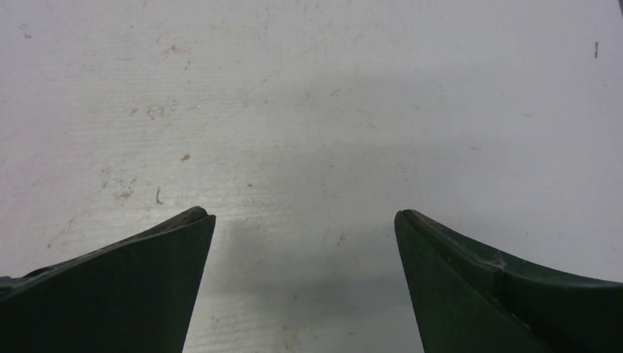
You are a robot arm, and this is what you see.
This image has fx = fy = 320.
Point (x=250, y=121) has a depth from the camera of 0.20 metres.
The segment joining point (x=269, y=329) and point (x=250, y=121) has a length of 0.12 metres.
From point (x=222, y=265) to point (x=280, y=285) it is 0.04 metres.
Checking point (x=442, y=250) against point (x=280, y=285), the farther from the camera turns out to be point (x=280, y=285).
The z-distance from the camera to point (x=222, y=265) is 0.18 metres.
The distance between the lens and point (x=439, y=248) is 0.10 metres.
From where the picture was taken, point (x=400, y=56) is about 0.21 metres away.
